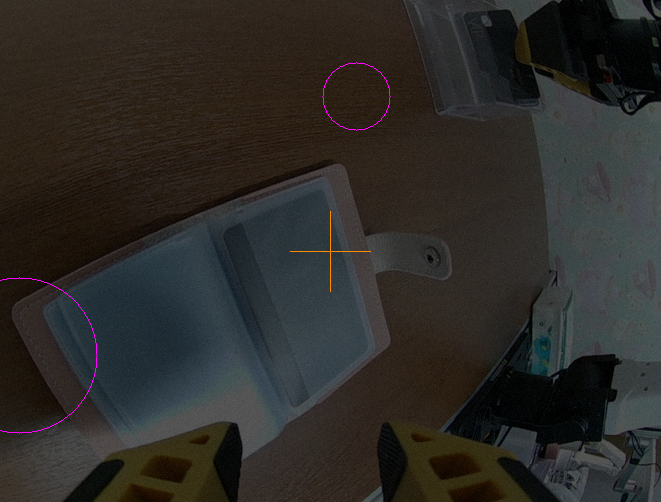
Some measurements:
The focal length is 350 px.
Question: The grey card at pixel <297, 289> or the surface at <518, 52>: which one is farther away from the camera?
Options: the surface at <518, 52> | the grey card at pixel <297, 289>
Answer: the surface at <518, 52>

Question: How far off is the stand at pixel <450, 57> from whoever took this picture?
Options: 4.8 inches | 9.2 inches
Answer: 9.2 inches

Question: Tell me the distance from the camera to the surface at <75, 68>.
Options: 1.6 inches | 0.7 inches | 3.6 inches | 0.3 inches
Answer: 3.6 inches

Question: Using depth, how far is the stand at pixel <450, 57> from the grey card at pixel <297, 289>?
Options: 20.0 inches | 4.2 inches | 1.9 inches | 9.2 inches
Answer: 9.2 inches

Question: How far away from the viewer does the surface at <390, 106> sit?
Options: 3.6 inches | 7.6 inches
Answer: 7.6 inches

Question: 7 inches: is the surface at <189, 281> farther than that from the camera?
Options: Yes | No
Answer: No

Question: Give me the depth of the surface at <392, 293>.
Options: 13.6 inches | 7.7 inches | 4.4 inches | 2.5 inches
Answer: 7.7 inches

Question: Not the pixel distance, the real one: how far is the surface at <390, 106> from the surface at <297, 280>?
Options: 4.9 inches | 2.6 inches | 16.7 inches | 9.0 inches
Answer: 4.9 inches

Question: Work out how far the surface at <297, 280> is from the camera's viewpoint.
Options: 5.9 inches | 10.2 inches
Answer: 5.9 inches

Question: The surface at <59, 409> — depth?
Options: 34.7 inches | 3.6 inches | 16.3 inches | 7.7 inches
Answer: 3.6 inches

